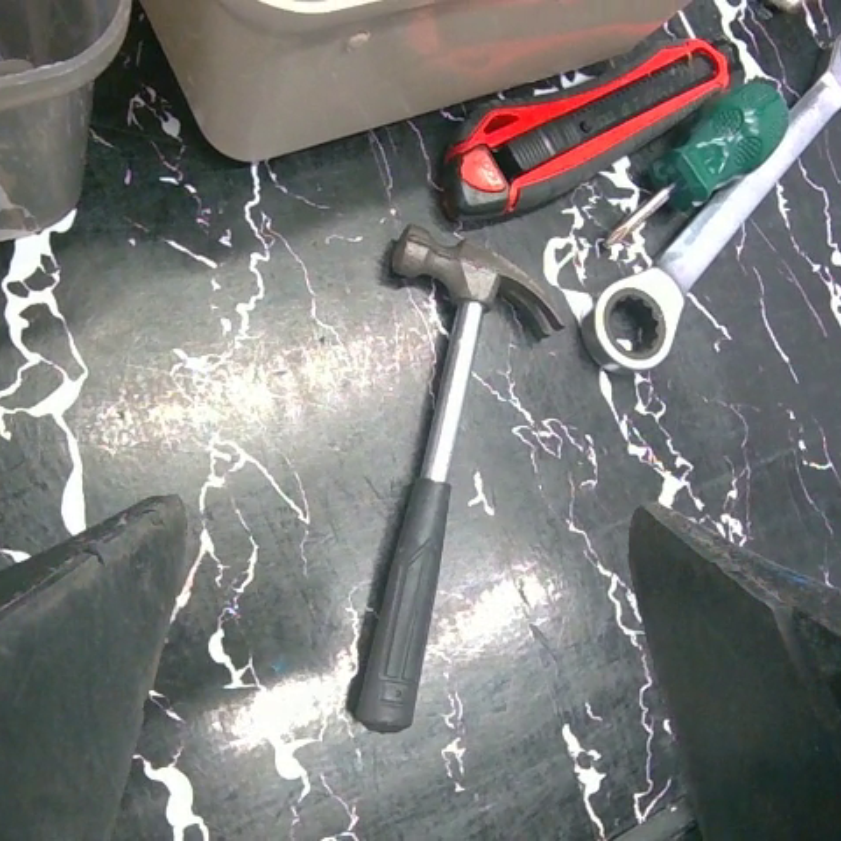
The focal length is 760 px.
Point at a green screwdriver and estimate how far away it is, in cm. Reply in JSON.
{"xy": [742, 123], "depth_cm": 29.8}
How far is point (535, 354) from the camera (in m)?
0.286
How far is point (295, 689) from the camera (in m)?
0.238
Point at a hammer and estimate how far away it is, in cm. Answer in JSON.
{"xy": [473, 272], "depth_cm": 26.5}
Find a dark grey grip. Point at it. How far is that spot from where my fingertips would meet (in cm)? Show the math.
Where the fingertips would meet: pixel (403, 518), depth ≈ 14.9 cm
Dark grey grip: pixel (400, 635), depth ≈ 24.1 cm
Ahead = object depth − fingertip depth = 24.1 − 14.9 = 9.2 cm
Right of the fingertips ≈ -0.2 cm
Down from the fingertips ≈ 4.8 cm
Distance = √(ahead² + right² + down²) = √(9.2² + (-0.2)² + 4.8²) = 10.4 cm
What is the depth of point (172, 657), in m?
0.228
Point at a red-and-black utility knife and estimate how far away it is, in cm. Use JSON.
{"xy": [535, 144], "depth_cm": 27.5}
